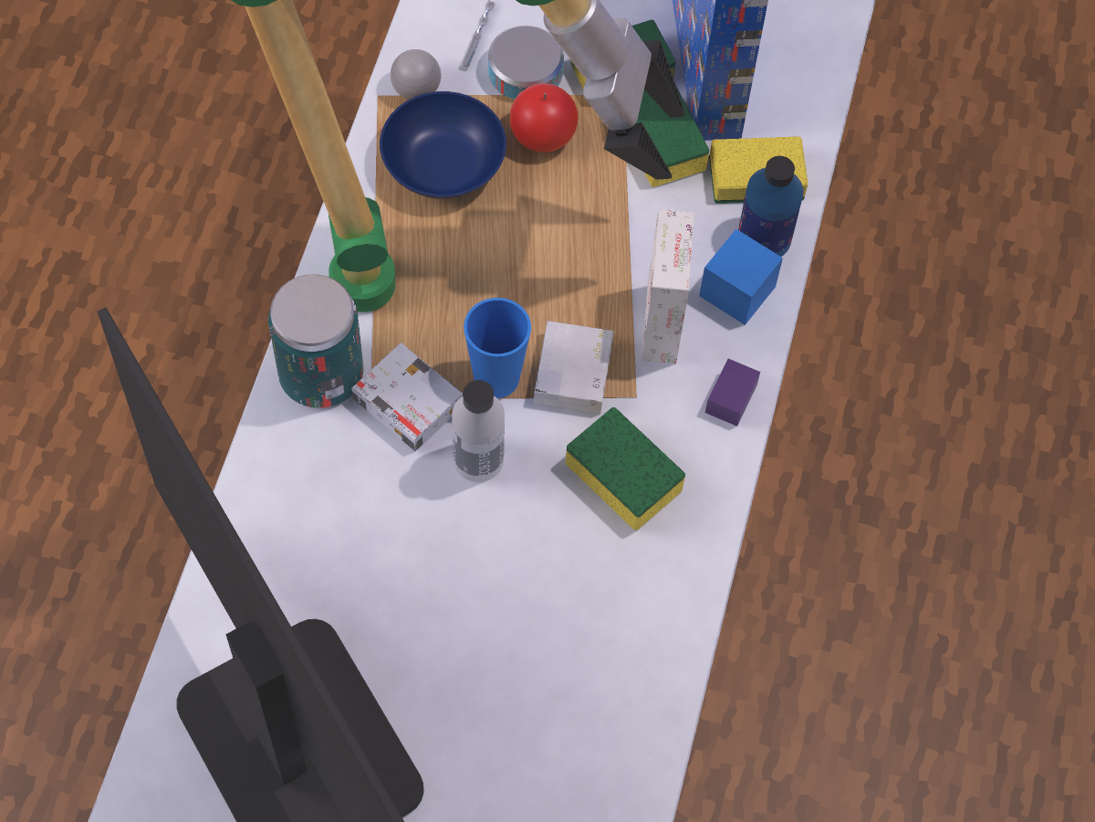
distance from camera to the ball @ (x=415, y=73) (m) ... 2.3
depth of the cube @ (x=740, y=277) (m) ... 2.2
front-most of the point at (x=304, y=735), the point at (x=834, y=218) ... point at (x=304, y=735)
